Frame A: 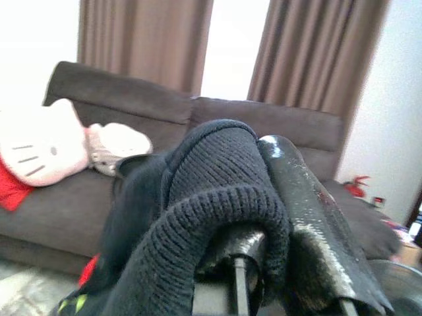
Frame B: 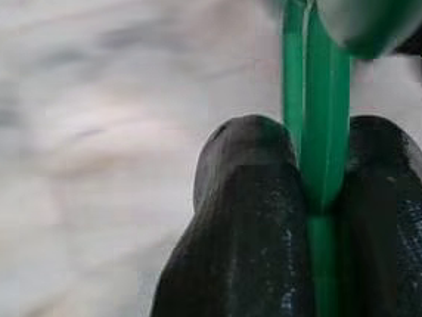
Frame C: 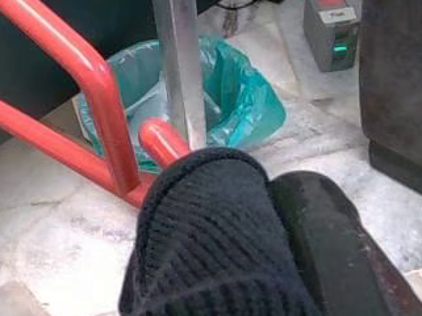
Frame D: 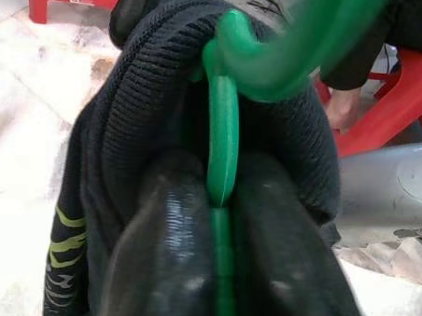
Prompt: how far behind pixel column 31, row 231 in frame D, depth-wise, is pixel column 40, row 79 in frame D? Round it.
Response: The gap is 0.19 metres.

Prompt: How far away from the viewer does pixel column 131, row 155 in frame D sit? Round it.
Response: 0.09 metres or so.

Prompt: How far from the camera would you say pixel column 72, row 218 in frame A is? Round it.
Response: The depth is 1.02 metres.

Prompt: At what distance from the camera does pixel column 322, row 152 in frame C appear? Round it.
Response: It's 1.05 metres away.

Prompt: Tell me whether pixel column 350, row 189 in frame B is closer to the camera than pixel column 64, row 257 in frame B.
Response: Yep

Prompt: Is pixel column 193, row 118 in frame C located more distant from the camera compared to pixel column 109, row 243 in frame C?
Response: Nope

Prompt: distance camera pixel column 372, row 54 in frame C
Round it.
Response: Looks like 0.84 metres.

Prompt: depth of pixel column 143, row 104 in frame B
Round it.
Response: It's 0.92 metres away.

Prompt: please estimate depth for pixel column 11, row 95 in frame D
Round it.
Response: Approximately 0.97 metres.

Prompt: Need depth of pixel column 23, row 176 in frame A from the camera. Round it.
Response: 0.98 metres or so.

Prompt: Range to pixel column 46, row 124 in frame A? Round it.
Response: I'd say 1.08 metres.

